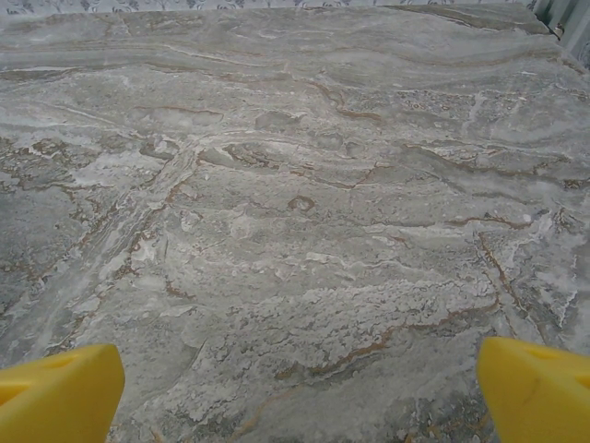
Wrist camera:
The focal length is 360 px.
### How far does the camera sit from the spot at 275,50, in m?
Depth: 0.298 m.

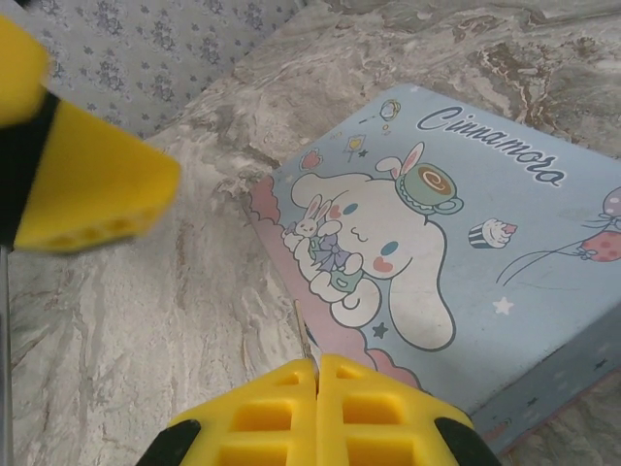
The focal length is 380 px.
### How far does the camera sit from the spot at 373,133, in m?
Depth: 0.213 m.

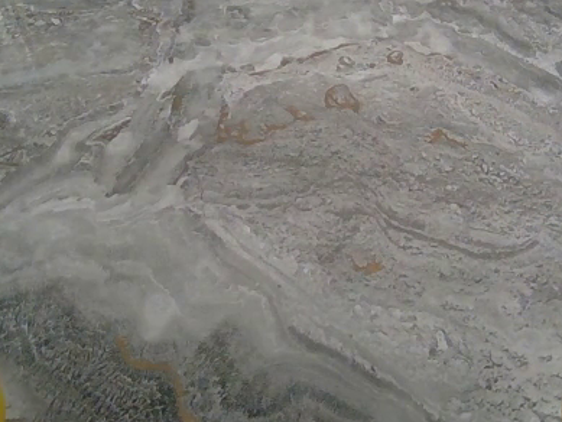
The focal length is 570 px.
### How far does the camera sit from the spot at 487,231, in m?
Depth: 0.185 m.

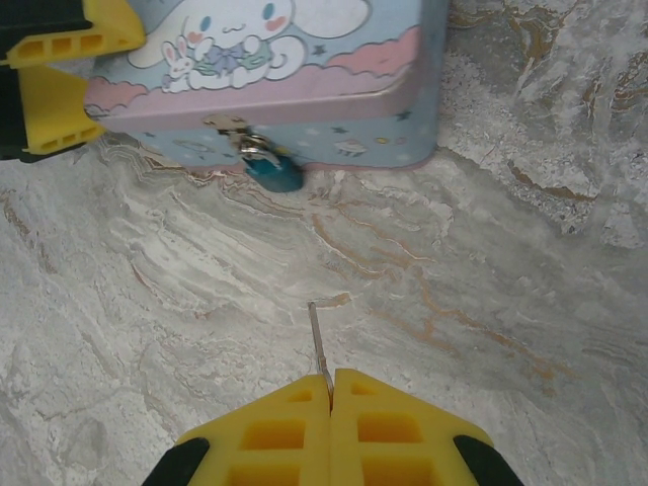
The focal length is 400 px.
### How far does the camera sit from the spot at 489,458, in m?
Depth: 0.057 m.

